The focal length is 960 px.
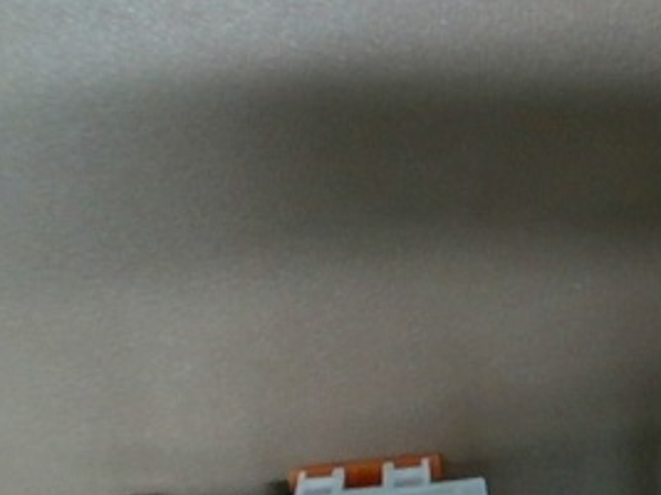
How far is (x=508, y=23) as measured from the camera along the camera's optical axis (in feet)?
0.44

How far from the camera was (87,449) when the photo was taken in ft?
0.52

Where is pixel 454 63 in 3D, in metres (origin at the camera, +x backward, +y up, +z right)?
(-0.137, 0.027, 0.018)

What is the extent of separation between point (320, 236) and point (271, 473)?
41 mm

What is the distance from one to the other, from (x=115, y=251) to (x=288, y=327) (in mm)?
28

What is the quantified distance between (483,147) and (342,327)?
0.04m

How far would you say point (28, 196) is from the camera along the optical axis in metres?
0.15

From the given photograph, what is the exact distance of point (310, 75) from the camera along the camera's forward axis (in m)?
0.14

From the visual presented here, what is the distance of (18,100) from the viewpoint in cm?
14.3

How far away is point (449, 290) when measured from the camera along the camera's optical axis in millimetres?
148

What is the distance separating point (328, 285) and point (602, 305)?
43mm

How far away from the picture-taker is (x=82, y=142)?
144mm

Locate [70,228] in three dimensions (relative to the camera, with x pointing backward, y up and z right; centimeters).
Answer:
(-14.8, 0.3, -3.8)

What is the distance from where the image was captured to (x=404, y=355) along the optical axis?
0.15 m

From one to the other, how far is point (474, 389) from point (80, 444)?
63 mm

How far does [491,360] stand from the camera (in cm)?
15.1

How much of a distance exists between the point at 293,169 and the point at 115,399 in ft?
0.15

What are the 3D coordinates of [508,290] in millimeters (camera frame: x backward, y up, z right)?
(-147, -7, 28)
